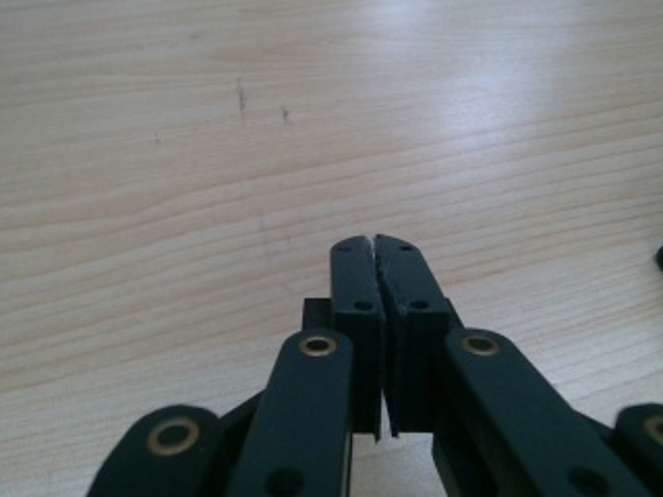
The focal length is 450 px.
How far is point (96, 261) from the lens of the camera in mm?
172

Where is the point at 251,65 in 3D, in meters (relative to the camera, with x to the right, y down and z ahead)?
(-0.046, -0.104, 0.255)

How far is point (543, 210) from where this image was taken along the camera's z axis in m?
0.188

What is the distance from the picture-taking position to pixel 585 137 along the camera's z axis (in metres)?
0.216

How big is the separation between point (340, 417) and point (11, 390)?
0.136 metres

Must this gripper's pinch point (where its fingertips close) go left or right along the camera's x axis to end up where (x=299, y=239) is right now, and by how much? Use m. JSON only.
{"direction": "left", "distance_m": 0.020}

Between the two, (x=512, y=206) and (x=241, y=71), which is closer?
(x=512, y=206)

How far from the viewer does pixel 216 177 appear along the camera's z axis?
0.200 meters

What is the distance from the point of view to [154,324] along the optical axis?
0.156m

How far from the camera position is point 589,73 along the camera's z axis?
0.248m

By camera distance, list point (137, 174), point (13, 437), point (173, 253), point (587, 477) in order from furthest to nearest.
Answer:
point (137, 174)
point (173, 253)
point (13, 437)
point (587, 477)

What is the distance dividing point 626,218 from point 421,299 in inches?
5.86

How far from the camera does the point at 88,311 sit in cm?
15.9

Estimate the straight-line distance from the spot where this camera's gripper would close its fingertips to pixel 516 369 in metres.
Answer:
0.052

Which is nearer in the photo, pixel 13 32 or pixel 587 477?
pixel 587 477

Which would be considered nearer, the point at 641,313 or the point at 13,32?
the point at 641,313

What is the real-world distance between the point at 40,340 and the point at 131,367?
3.6 centimetres

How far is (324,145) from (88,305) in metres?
0.121

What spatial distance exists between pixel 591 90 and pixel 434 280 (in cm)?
21.2

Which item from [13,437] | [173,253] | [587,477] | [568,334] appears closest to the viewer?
[587,477]

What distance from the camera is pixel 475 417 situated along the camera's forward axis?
6.1 cm

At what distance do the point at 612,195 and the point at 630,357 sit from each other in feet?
0.251

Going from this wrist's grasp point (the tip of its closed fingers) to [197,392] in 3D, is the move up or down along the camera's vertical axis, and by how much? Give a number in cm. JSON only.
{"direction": "down", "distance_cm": 3.8}

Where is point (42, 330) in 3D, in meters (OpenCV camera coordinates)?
(-0.101, 0.029, 0.154)

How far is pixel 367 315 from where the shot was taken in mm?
79

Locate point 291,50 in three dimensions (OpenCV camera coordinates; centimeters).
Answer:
(-2.4, -11.6, 26.3)

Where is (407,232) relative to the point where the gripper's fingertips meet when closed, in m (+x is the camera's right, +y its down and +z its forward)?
(0.022, -0.014, 0.067)
